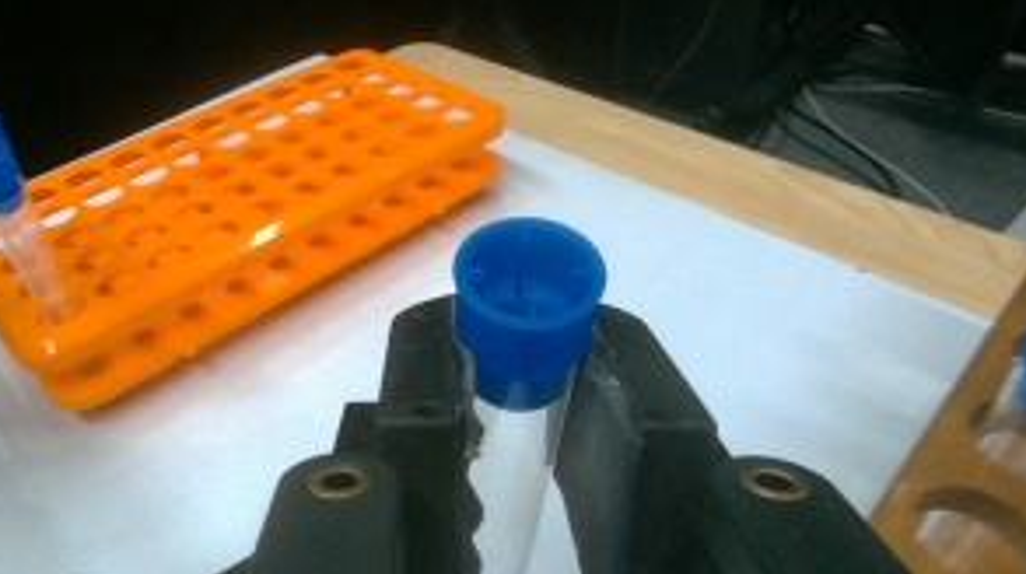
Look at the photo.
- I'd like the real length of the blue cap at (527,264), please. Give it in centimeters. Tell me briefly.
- Maybe 1.9 cm.
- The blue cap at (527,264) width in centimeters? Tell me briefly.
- Roughly 1.2 cm.
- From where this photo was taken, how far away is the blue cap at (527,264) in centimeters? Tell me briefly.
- It's roughly 7.3 cm from the lens.
